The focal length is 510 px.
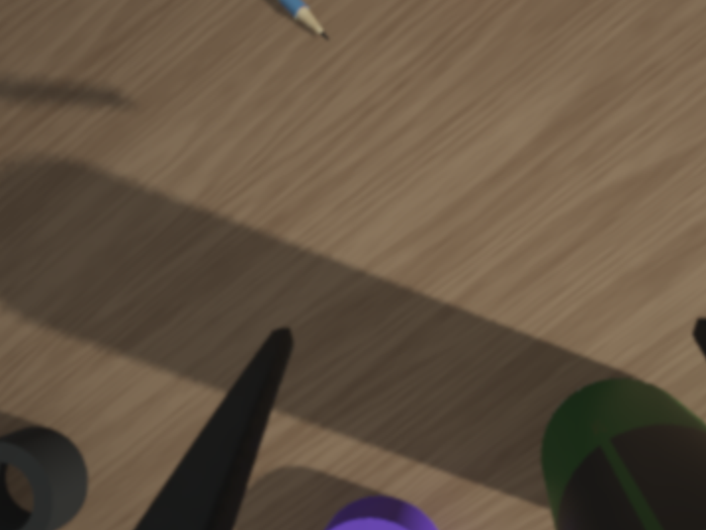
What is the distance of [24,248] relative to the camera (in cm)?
27.1

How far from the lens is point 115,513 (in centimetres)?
26.3

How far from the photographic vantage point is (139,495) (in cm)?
25.9

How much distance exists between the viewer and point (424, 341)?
22.0cm

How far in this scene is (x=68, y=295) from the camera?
0.266 metres

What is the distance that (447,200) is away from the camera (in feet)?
0.706

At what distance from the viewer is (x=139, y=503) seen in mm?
259

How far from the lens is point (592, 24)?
0.196 meters

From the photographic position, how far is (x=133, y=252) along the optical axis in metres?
0.256
